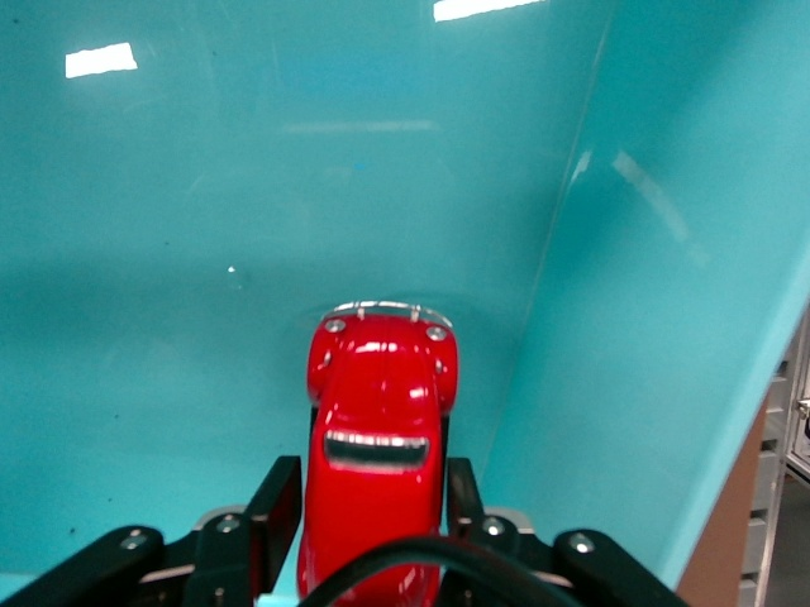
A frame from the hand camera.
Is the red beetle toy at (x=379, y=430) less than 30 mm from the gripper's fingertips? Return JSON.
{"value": false}
